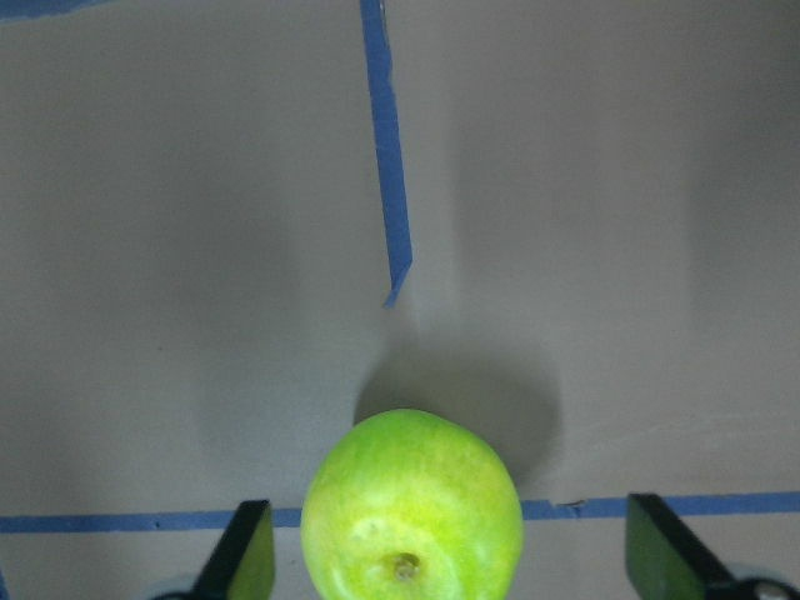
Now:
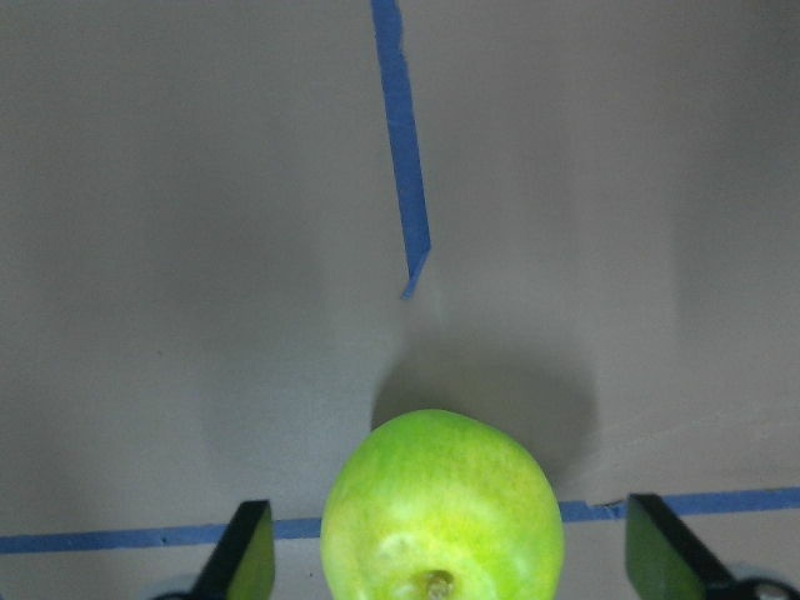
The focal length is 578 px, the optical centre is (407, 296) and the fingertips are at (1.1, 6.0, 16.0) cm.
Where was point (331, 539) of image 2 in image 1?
[310, 522]
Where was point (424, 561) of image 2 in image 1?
[392, 544]
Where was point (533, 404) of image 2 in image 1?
[501, 408]
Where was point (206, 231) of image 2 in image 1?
[205, 234]
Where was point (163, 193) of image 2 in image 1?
[165, 195]
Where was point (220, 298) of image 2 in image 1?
[217, 299]
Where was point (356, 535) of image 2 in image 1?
[333, 519]
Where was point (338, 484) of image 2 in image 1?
[318, 473]
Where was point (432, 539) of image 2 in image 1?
[400, 523]
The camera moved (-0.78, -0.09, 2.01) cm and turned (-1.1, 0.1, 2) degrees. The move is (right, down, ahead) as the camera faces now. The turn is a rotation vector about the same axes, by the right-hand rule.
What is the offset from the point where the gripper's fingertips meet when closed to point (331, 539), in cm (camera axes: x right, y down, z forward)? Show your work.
Same point in image 1: (310, 522)
Lens distortion: small
With the camera's turn undone = (310, 522) rotated by (1.1, -0.1, -2) degrees = (317, 513)
Disparity in y = 513 - 539 = -26 px
Pixels from centre = 513 - 296 = 217 px
Depth = (focal length * move down - pixels from centre * move ahead) / disparity = (578 * (-0.09) - 217 * 2.01) / (-26) = (-52.02 - 436.17) / (-26) = -488.19 / (-26) = 18.8 cm
Right of the camera = (x - centre x) * depth / focal length = (331 - 407) * 18.8 / 578 = -2.5 cm
Down from the camera = (y - centre y) * depth / focal length = (539 - 296) * 18.8 / 578 = 7.9 cm
From the fingertips = (right, down, depth) - fingertips = (-2.5, 7.9, 18.8) - (1.1, 6.0, 16.0) = (-3.6, 1.9, 2.8) cm
Between the fingers? no
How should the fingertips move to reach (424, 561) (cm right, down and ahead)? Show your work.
Same point in image 1: (392, 544)
Lens distortion: small
With the camera's turn undone = (392, 544) rotated by (1.1, -0.1, -2) degrees = (400, 531)
Disparity in y = 531 - 561 = -30 px
Pixels from centre = 531 - 296 = 235 px
Depth = (focal length * move down - pixels from centre * move ahead) / disparity = (578 * (-0.09) - 235 * 2.01) / (-30) = (-52.02 - 472.35) / (-30) = -524.37 / (-30) = 17.5 cm
Right of the camera = (x - centre x) * depth / focal length = (424 - 407) * 17.5 / 578 = 0.5 cm
Down from the camera = (y - centre y) * depth / focal length = (561 - 296) * 17.5 / 578 = 8.0 cm
From the fingertips = (right, down, depth) - fingertips = (0.5, 8.0, 17.5) - (1.1, 6.0, 16.0) = (-0.6, 2.0, 1.5) cm
Between the fingers? no
